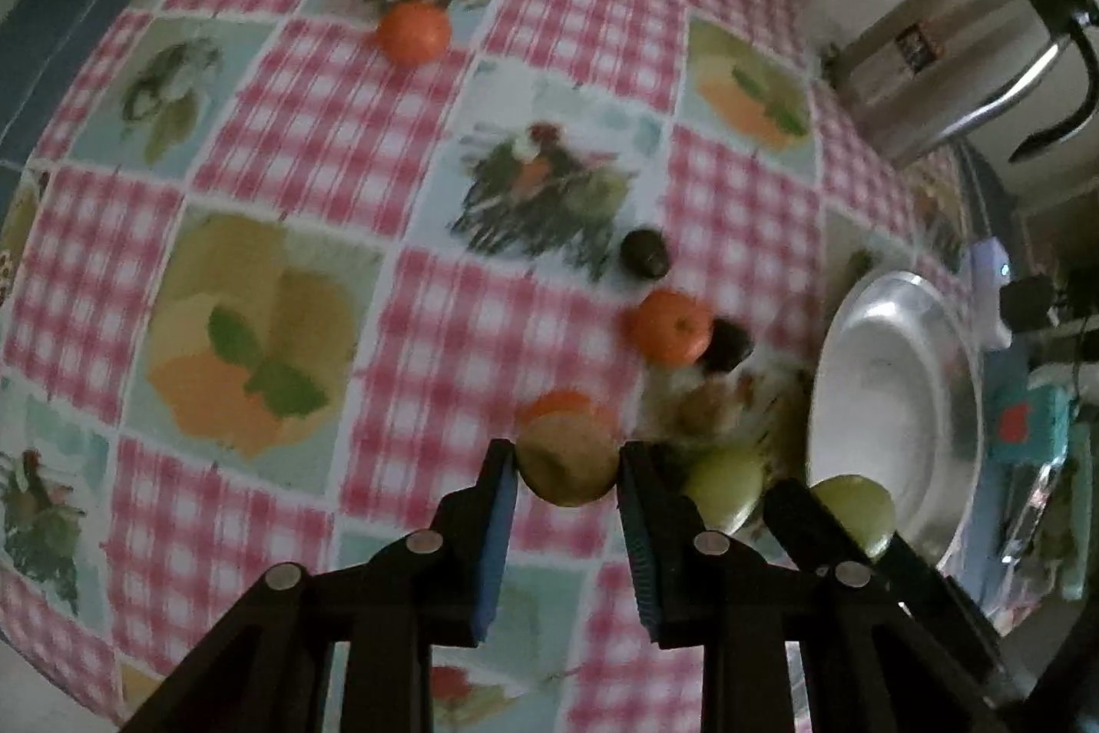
gripper opening for the small brown-yellow fruit ... 2.5 centimetres
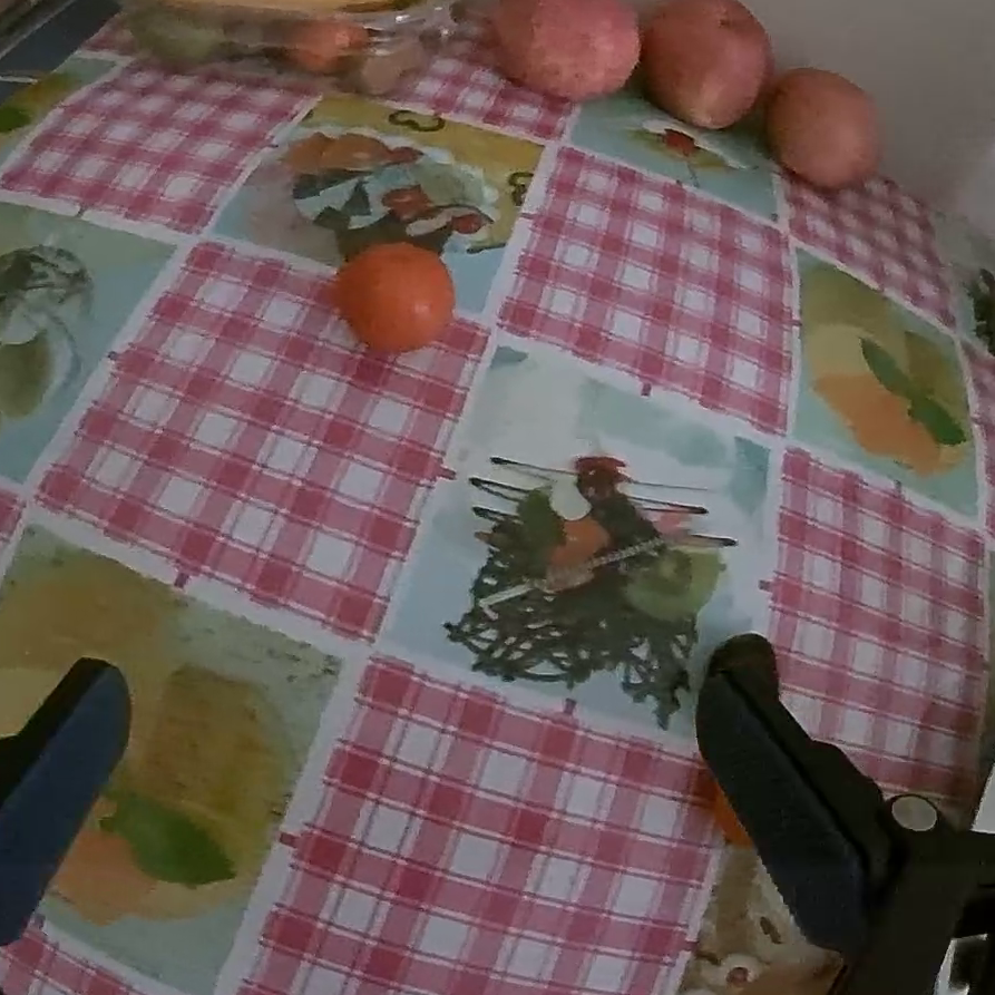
gripper opening for the lone orange fruit ... 3.8 centimetres
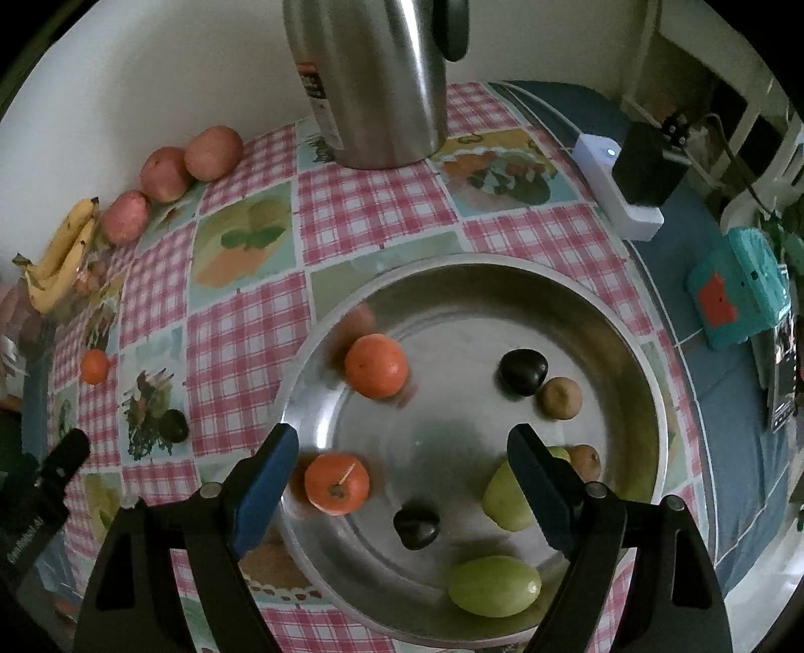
gripper opening for the orange ... 3.8 centimetres
